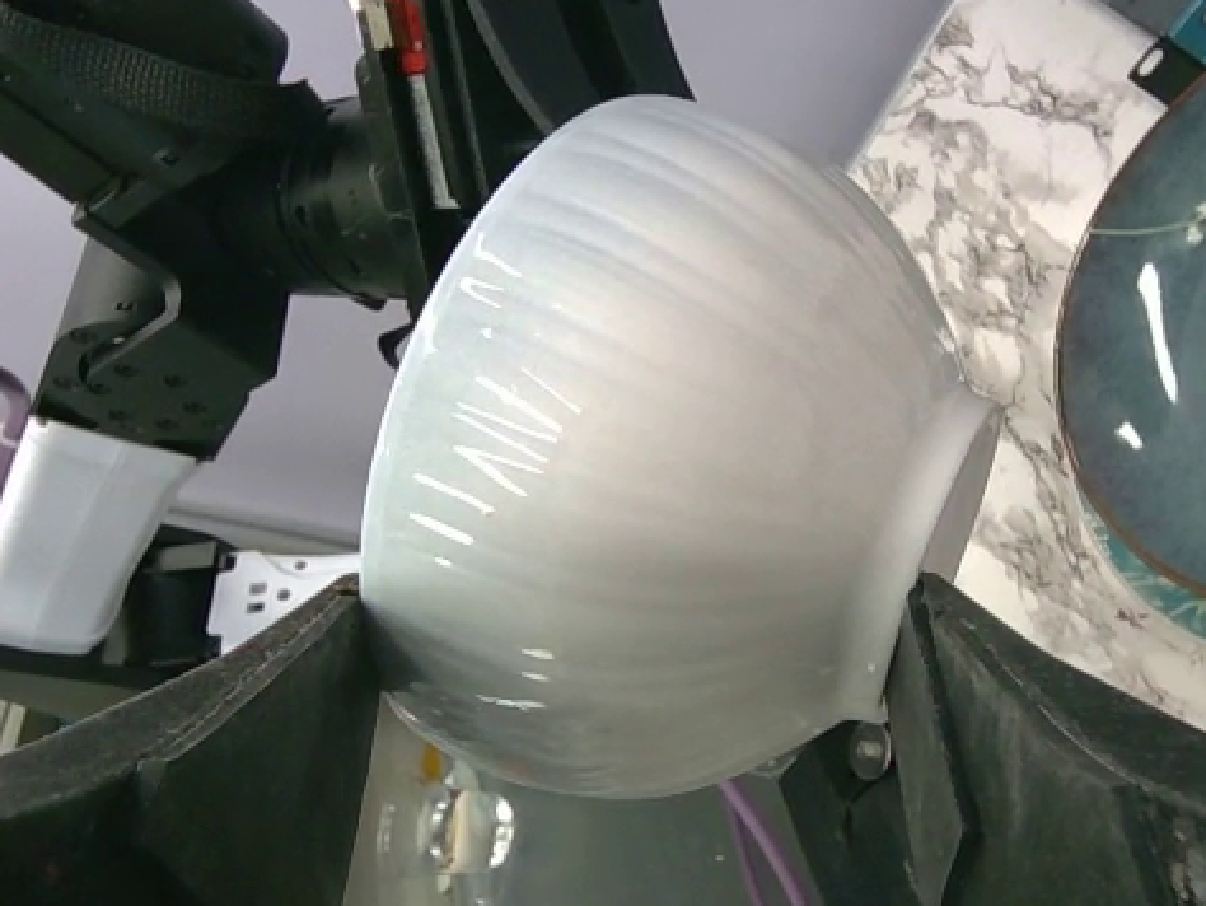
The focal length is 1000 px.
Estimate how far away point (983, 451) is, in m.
0.143
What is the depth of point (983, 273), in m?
0.533
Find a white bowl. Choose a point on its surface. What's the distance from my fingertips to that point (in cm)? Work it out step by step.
Where the fingertips would meet: pixel (653, 593), depth: about 14.9 cm
White bowl: pixel (688, 436), depth: about 12.0 cm
Ahead = object depth - fingertip depth = 12.0 - 14.9 = -2.9 cm
Right of the fingertips: about 0.5 cm
Down from the fingertips: about -2.3 cm
Distance = sqrt(ahead^2 + right^2 + down^2) = sqrt((-2.9)^2 + 0.5^2 + (-2.3)^2) = 3.7 cm
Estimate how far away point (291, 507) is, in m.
0.798
